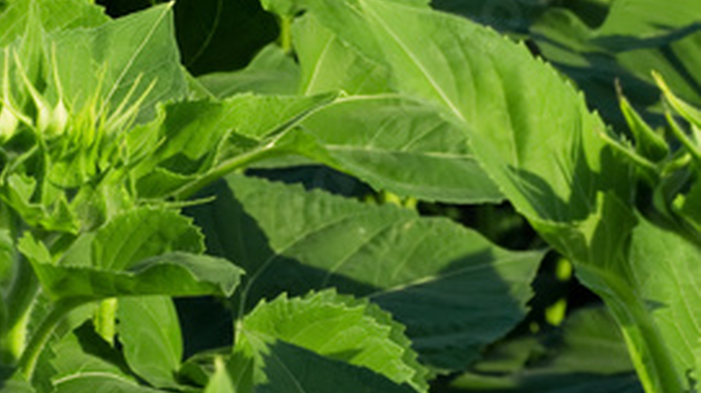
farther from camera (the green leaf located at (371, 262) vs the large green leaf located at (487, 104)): the green leaf
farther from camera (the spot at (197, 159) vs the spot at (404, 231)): the spot at (404, 231)
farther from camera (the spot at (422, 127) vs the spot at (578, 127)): the spot at (422, 127)
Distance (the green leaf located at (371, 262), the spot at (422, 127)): 12.9cm
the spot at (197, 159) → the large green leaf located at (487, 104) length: 11.1cm
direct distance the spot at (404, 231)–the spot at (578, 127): 34.2cm
